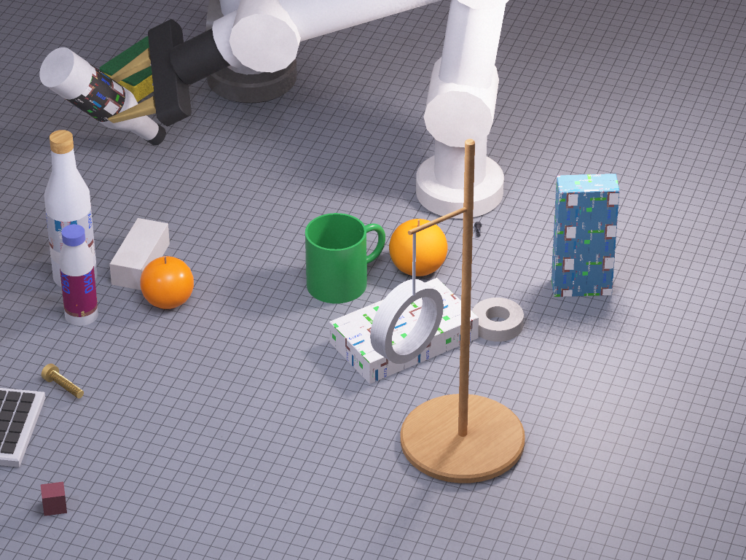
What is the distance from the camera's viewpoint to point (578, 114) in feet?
11.942

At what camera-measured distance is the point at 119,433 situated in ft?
10.177

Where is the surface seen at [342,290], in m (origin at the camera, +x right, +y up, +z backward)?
(-0.040, -0.014, -3.287)

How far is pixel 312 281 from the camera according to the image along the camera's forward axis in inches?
129.71

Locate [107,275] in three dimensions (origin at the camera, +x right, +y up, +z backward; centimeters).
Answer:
(-36.1, 0.5, -334.8)

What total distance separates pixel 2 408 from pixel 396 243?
0.577 metres

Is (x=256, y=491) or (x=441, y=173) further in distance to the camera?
(x=441, y=173)

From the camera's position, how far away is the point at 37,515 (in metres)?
2.987

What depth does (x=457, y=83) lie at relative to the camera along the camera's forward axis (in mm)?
3329

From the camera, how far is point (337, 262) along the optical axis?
3256 mm

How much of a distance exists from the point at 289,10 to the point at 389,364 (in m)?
0.505

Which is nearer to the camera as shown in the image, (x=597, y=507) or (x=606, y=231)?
(x=597, y=507)

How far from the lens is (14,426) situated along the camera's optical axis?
308.8cm

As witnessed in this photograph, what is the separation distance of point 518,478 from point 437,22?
1.030m

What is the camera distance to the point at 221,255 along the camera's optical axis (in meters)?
3.382

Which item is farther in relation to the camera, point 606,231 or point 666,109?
point 666,109

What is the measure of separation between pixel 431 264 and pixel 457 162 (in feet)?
0.588
